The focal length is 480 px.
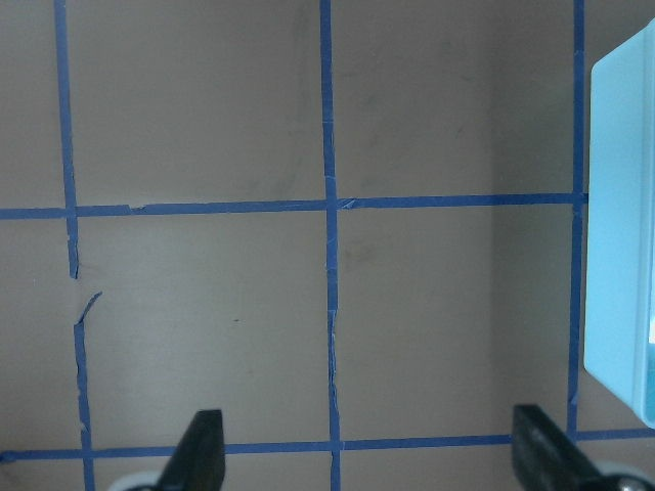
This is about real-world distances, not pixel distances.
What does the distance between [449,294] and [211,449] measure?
0.37 metres

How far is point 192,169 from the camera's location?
0.45 meters

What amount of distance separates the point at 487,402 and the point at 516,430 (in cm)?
36.4

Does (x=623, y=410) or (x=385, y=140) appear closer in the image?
(x=385, y=140)

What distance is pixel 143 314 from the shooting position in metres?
0.46

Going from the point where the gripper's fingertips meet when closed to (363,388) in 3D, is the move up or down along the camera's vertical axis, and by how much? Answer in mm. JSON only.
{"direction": "down", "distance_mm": 84}

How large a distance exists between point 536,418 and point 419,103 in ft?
1.20

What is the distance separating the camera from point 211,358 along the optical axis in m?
0.47

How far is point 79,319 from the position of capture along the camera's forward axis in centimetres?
46.1

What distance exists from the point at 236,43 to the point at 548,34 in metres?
0.29

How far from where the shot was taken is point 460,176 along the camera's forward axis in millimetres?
454

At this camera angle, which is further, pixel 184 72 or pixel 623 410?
pixel 623 410

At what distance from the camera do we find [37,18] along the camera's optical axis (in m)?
0.43

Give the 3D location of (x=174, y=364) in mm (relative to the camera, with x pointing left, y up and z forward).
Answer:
(152, -117, 467)

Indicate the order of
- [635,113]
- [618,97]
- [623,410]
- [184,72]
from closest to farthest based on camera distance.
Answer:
[635,113] < [618,97] < [184,72] < [623,410]

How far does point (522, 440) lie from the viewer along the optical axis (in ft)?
0.45

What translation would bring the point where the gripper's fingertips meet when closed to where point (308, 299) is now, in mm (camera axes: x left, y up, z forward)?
(32, 5, 303)

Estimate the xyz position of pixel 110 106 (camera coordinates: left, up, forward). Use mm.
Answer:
(204, 129, 443)

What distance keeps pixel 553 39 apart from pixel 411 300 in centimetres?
27.9

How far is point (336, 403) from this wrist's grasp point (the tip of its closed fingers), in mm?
329

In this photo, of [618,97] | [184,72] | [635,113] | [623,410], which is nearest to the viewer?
[635,113]

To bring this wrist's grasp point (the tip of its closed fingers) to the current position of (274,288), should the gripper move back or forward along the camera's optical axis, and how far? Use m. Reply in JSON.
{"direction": "forward", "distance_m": 0.301}

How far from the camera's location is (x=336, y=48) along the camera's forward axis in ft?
1.45

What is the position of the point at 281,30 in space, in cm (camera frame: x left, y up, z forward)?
(4.4, 19.9, 43.8)

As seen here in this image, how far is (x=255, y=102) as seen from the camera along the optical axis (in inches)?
17.49

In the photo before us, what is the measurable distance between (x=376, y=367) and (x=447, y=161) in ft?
0.70

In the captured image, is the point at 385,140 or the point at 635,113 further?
the point at 385,140
